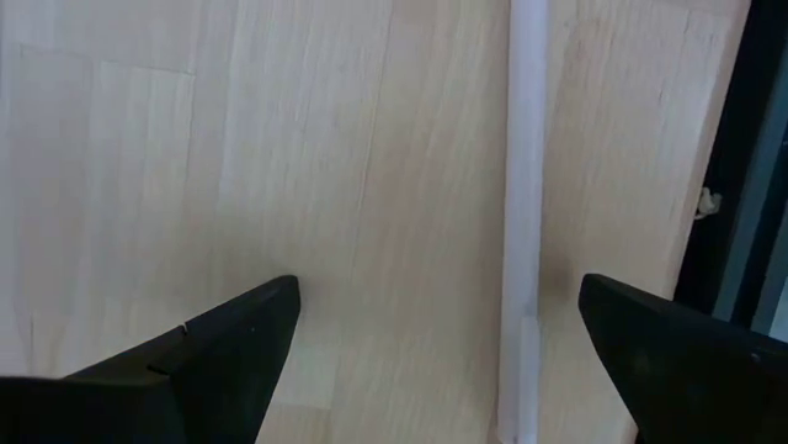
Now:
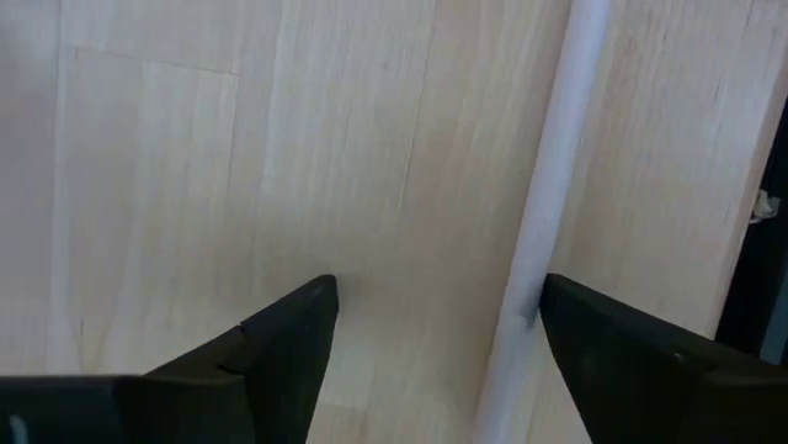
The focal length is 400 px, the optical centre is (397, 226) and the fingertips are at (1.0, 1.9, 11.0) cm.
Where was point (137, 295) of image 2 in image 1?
[91, 296]
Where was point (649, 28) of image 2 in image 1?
[597, 34]
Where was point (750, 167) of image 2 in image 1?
[692, 168]
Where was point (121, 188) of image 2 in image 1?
[73, 187]
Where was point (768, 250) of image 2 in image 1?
[715, 245]
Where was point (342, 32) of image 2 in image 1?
[299, 34]
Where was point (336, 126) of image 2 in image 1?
[295, 126]
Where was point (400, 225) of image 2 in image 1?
[361, 226]
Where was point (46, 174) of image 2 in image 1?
out of view
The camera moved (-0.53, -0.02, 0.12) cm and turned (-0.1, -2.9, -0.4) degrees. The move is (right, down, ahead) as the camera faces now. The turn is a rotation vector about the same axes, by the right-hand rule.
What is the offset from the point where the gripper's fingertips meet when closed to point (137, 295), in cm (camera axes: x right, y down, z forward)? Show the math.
Match in image 1: (91, 296)
Lens distortion: small
Without the rotation = (91, 296) rotated by (0.1, 2.9, 0.4) degrees = (122, 291)
Parallax in x = 122 - 137 = -15 px
Pixels from centre = 122 - 397 = -275 px
Depth = (focal length * move right - pixels from centre * move ahead) / parallax = (400 * (-0.53) - (-275) * 0.12) / (-15) = (-212 - (-33)) / (-15) = -179 / (-15) = 11.9 cm
Right of the camera = (x - centre x) * depth / focal length = (137 - 397) * 11.9 / 400 = -7.7 cm
Down from the camera = (y - centre y) * depth / focal length = (295 - 226) * 11.9 / 400 = 2.1 cm
From the fingertips = (right, down, depth) - fingertips = (-7.7, 2.1, 11.9) - (1.0, 1.9, 11.0) = (-8.7, 0.2, 0.9) cm
Is that point where the fingertips would close? no
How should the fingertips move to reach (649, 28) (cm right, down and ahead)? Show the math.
Match in image 1: (597, 34)
Lens distortion: small
Without the rotation = (597, 34) rotated by (0.1, 2.9, 0.4) degrees = (625, 29)
Parallax in x = 625 - 649 = -24 px
Pixels from centre = 625 - 397 = 228 px
Depth = (focal length * move right - pixels from centre * move ahead) / parallax = (400 * (-0.53) - 228 * 0.12) / (-24) = (-212 - 27.36) / (-24) = -239.36 / (-24) = 10.0 cm
Right of the camera = (x - centre x) * depth / focal length = (649 - 397) * 10.0 / 400 = 6.3 cm
Down from the camera = (y - centre y) * depth / focal length = (28 - 226) * 10.0 / 400 = -5.0 cm
From the fingertips = (right, down, depth) - fingertips = (6.3, -5.0, 10.0) - (1.0, 1.9, 11.0) = (5.3, -6.9, -1.0) cm
Is that point where the fingertips would close? no
